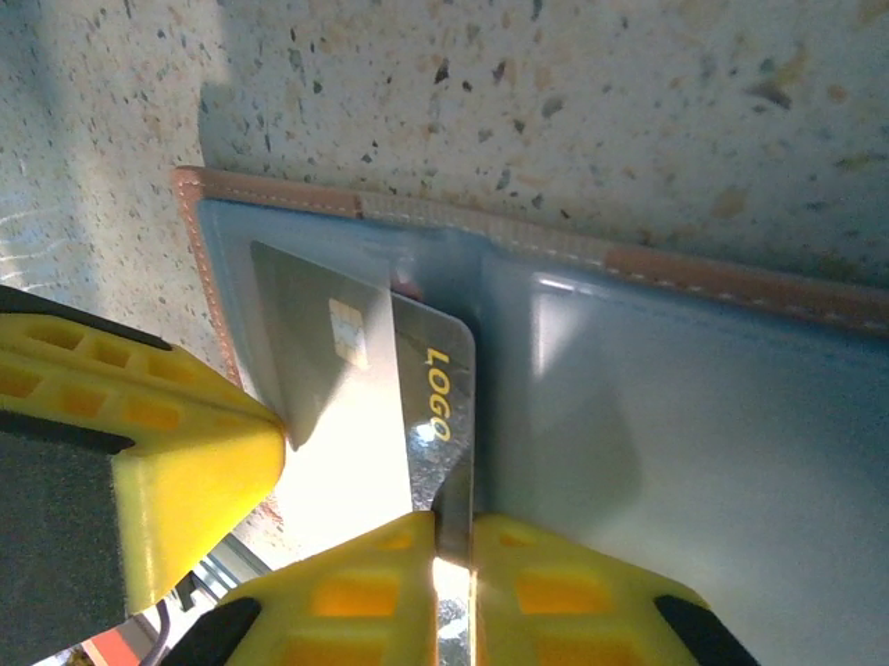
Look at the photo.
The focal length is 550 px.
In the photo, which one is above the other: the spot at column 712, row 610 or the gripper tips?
The gripper tips.
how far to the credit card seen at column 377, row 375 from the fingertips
1.2 in.
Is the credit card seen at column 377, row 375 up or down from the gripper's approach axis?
Up.
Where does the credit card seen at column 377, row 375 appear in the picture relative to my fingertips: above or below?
Above.
